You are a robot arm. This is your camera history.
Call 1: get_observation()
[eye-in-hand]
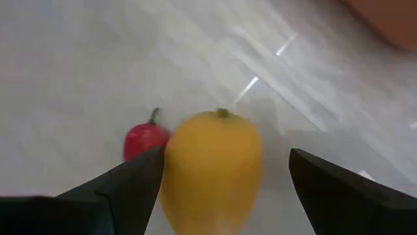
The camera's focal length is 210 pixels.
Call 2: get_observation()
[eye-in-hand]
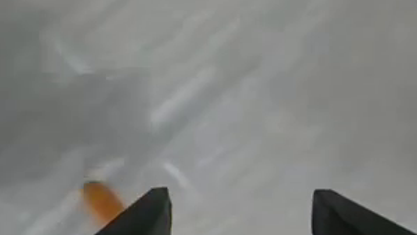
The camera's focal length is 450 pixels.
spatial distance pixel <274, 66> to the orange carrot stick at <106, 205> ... 3.4 inches
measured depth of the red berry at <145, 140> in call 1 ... 5.5 inches
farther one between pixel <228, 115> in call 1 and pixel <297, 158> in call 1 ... pixel <228, 115> in call 1
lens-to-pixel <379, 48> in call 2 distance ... 8.2 inches
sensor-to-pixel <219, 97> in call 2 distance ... 6.9 inches
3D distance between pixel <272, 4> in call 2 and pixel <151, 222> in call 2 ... 4.7 inches
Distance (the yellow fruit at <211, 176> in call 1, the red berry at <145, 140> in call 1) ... 2.3 inches
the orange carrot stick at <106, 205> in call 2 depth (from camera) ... 6.2 inches
